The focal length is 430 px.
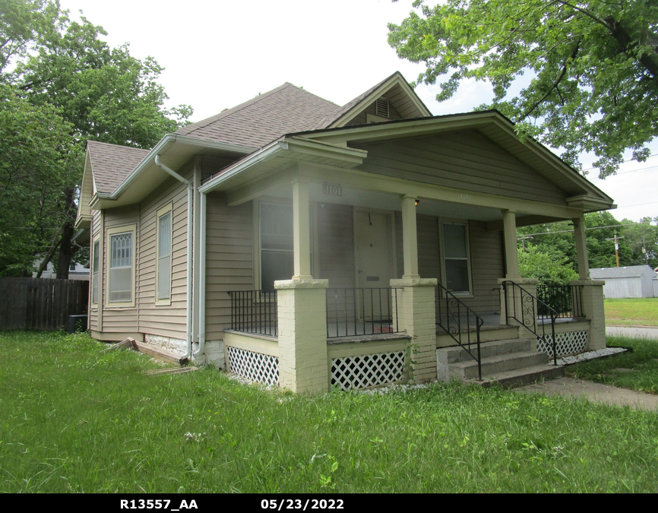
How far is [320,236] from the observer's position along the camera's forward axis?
8273 millimetres

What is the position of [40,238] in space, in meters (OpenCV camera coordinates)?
(-12.82, -0.81, 19.19)

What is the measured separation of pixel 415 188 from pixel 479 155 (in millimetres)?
1892

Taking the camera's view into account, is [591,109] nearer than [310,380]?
No

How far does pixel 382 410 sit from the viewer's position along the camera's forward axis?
4.37 metres

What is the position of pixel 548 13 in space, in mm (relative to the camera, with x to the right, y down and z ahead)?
(4542, -5020, 8914)

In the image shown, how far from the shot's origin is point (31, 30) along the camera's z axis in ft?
66.2

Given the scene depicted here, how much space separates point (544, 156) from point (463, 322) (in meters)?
3.60

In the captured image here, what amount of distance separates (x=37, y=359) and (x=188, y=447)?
5732 millimetres

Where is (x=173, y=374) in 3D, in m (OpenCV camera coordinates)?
(-2.27, 1.72, 6.32)

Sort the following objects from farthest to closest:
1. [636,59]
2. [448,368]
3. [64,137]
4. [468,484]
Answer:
[64,137]
[636,59]
[448,368]
[468,484]

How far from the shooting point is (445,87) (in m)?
13.8

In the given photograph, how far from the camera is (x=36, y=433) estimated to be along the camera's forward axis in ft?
11.8

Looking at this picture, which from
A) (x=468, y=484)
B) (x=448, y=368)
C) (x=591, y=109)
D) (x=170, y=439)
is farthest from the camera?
(x=591, y=109)

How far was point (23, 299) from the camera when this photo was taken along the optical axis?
1439cm

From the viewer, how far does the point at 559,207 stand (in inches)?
358

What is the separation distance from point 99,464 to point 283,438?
4.33ft

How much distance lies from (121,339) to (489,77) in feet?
35.1

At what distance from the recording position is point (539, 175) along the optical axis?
8.87 metres

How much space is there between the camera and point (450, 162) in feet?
24.1

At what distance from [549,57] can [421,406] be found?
346 inches

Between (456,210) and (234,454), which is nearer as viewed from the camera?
(234,454)

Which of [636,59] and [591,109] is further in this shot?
[591,109]
